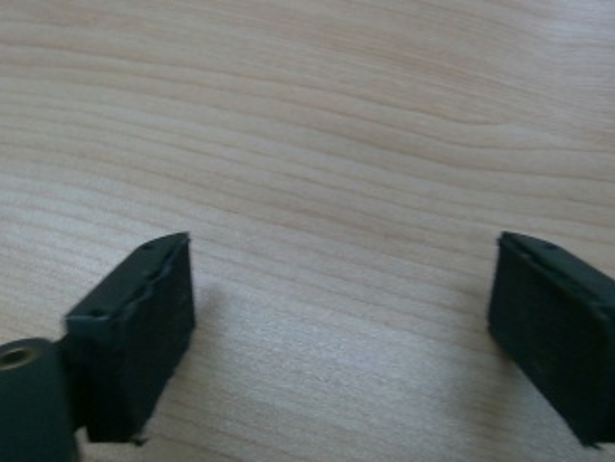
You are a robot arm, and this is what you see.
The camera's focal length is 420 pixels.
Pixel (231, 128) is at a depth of 0.14m.
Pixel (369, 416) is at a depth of 0.09m.
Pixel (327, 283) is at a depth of 0.11m.
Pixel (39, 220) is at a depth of 0.12m.
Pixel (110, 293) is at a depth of 0.07m.
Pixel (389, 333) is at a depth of 0.10m.
